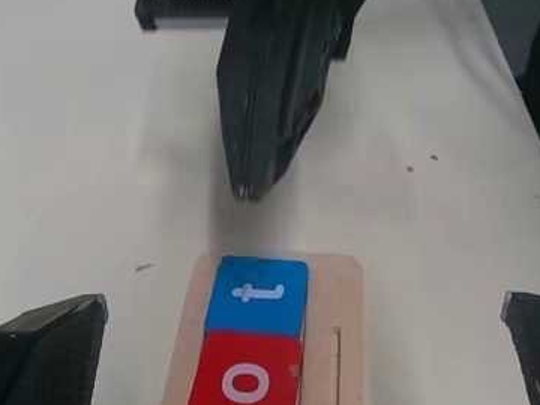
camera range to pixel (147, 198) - 26 cm
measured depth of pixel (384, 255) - 22 cm
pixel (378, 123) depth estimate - 28 cm
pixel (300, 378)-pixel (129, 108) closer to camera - pixel (300, 378)
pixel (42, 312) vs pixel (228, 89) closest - pixel (42, 312)
